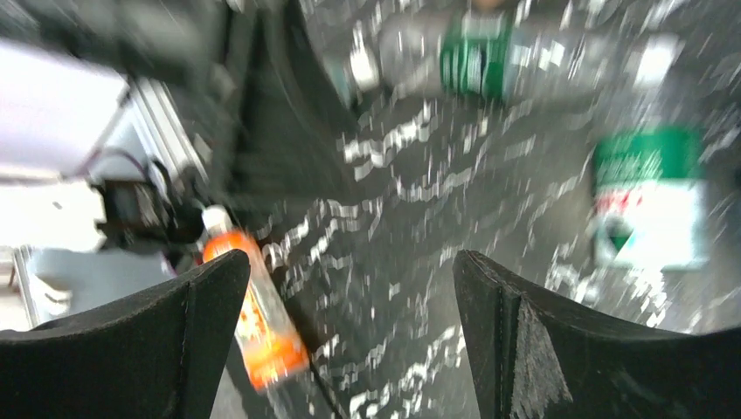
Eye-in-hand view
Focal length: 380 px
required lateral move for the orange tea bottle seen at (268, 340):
left
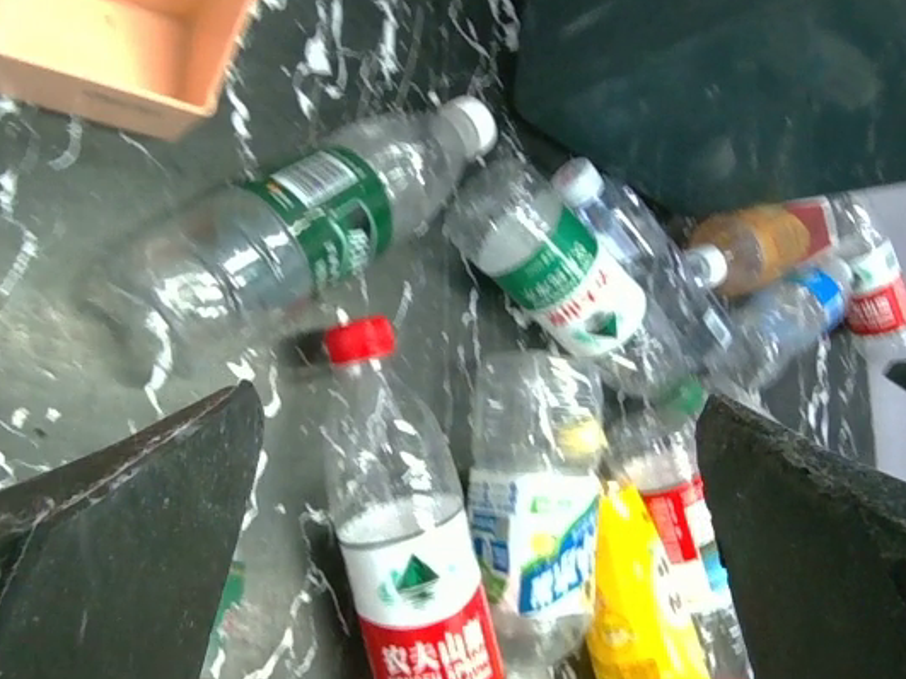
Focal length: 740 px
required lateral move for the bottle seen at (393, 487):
left
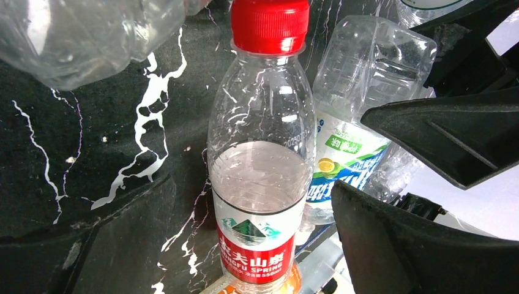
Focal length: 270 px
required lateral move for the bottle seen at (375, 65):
right
